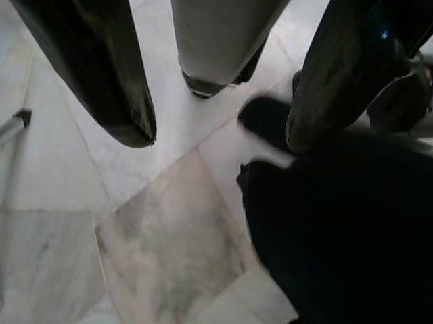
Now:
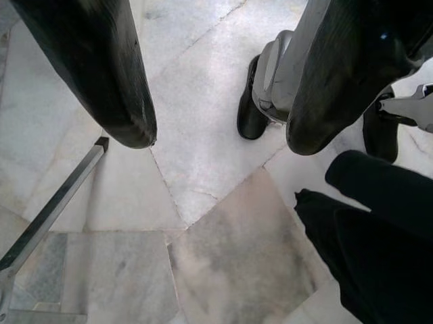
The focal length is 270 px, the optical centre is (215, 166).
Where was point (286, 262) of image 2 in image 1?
[217, 244]
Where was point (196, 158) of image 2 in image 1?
hidden
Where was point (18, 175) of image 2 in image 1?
out of view
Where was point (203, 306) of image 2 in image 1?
[131, 288]
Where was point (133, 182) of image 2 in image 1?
[58, 160]
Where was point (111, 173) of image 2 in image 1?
[33, 149]
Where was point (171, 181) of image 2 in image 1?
[100, 160]
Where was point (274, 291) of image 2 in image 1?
[204, 273]
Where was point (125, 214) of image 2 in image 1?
[49, 194]
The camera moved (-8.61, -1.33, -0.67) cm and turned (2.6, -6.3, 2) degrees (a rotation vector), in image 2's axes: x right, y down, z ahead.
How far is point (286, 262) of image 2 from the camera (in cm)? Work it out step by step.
In image 1: (217, 244)
Lens distortion: small
With the camera's turn undone = (217, 244) rotated by (-2.6, 6.3, -2) degrees = (250, 257)
Shift in x = 250 - 286 = -36 px
Pixels from centre = 250 - 215 = 35 px
Depth = (focal length * move right - pixels from centre * move ahead) / shift = (270 * (-8.61) - 35 * (-0.67)) / (-36) = (-2324.7 - (-23.45)) / (-36) = -2301.25 / (-36) = 63.9 cm
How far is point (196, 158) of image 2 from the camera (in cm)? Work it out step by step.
In image 1: hidden, so can't triangulate
Depth ≈ 62.6 cm
